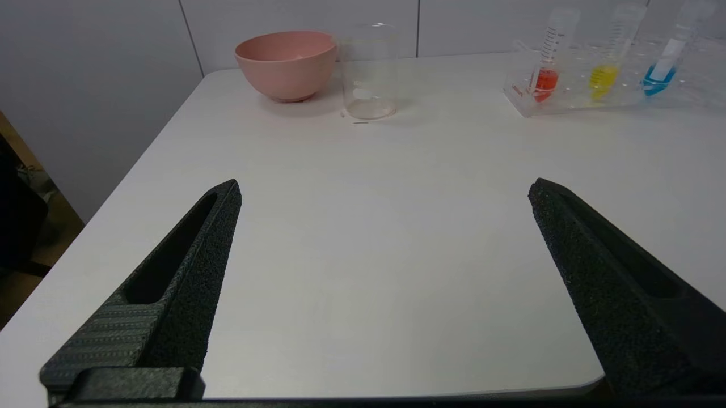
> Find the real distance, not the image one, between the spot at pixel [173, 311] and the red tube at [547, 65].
about 49.8 centimeters
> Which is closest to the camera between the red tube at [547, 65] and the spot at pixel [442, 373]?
the spot at pixel [442, 373]
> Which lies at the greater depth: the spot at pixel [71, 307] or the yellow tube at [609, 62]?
the yellow tube at [609, 62]
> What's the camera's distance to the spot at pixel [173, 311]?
about 7.3 centimeters
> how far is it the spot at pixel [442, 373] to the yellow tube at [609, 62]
about 45.0 centimeters
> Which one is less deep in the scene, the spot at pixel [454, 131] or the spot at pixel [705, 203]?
the spot at pixel [705, 203]
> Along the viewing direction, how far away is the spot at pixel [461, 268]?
about 29.5 centimeters
